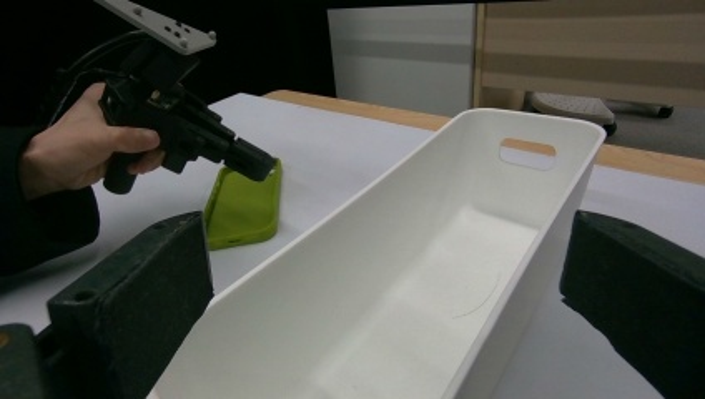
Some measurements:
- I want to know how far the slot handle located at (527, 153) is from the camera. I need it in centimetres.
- 40.2 centimetres
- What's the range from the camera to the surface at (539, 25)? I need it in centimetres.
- 125.0 centimetres
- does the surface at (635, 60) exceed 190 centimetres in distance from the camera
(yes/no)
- no
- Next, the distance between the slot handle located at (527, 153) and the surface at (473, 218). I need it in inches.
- 5.6 inches
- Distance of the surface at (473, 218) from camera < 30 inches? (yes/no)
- yes
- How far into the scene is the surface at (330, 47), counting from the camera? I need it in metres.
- 1.757 metres
